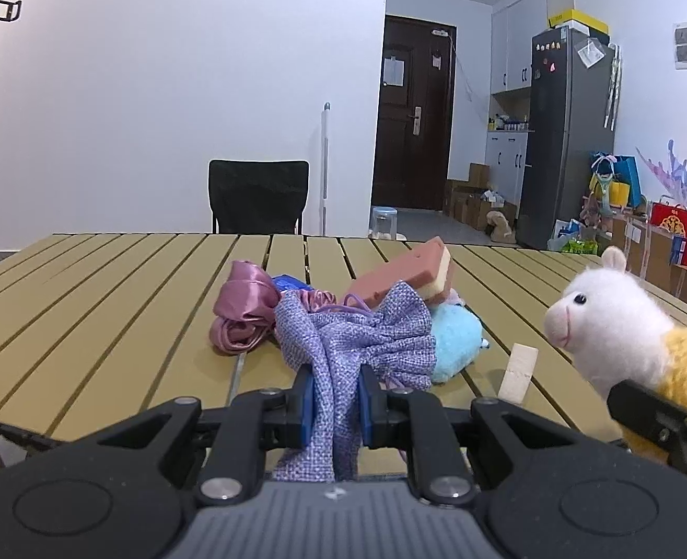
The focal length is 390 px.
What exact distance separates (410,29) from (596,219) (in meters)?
2.89

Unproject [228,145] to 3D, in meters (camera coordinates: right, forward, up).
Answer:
(-0.549, 1.738, 0.641)

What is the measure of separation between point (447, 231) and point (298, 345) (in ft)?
11.35

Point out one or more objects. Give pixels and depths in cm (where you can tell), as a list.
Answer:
- pale blue plush (457, 343): 28.9 cm
- white-and-yellow plush alpaca (642, 338): 13.9 cm
- pink-and-cream sponge block (407, 275)
- slatted tan counter (78, 296): 38.7 cm
- lilac woven pouch (355, 343): 15.7 cm
- pink satin cloth (240, 311): 28.7 cm

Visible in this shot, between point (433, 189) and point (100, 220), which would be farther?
point (433, 189)

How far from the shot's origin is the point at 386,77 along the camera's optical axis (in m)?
3.82

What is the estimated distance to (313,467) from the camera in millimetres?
113

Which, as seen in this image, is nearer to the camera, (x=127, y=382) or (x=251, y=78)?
(x=127, y=382)

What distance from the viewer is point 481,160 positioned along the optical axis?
13.771 ft

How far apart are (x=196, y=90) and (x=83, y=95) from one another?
65.1 centimetres

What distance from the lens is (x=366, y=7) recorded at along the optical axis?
5.156 feet

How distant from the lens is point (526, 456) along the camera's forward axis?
65 millimetres

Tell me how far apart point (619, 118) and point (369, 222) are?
227.5cm

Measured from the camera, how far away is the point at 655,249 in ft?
4.99

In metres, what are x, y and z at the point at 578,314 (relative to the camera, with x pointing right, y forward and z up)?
(0.117, 0.168, -0.017)

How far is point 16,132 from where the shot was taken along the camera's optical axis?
152.2 cm

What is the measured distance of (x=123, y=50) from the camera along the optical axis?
1492 millimetres
